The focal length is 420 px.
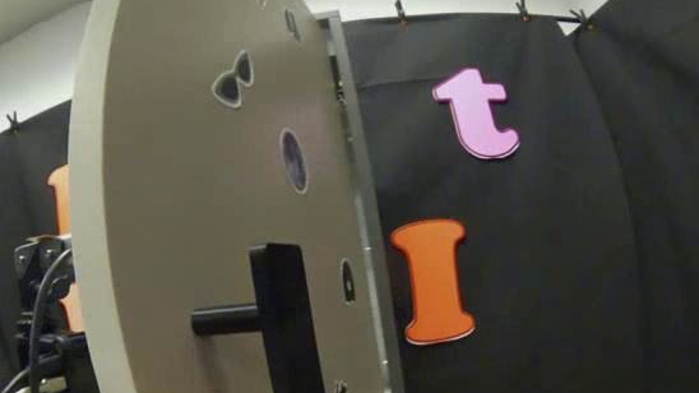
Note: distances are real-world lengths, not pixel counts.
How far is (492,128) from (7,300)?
135.5 centimetres

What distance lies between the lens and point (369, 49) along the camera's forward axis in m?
0.99

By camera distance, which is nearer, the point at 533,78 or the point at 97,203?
the point at 97,203

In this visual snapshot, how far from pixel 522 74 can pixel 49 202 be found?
51.04 inches

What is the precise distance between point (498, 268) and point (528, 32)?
743 mm

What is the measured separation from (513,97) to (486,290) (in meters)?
0.53

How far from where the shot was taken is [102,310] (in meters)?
0.09

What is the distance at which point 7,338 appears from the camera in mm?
764

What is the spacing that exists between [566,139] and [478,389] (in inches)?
27.49

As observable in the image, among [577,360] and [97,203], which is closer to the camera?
[97,203]

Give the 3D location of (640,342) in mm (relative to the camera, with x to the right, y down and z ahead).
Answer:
(712, 346, 744)

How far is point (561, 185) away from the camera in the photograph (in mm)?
865

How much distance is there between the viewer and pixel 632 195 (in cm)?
83.3

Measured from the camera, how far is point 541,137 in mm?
900

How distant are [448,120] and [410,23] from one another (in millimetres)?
345

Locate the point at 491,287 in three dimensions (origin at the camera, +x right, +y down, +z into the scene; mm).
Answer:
(310, 212, 827)

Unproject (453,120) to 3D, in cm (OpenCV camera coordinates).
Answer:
(23.9, -20.9, 92.7)

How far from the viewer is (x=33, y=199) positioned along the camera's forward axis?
3.009 ft

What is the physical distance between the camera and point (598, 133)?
88.7 centimetres

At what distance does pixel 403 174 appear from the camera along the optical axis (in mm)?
900

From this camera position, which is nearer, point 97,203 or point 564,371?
point 97,203
